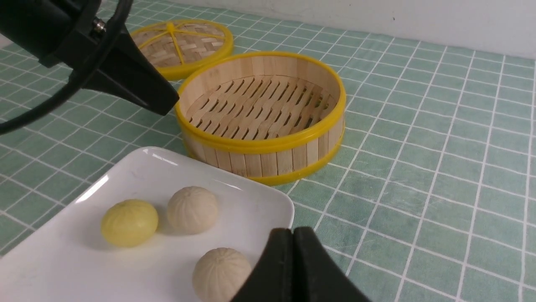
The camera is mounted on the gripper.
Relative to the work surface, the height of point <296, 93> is 0.028 meters.
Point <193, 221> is 0.036 meters above the work surface.
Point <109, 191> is 0.017 meters above the work surface.
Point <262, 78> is 0.031 meters above the work surface.
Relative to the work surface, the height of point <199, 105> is 0.041 meters.
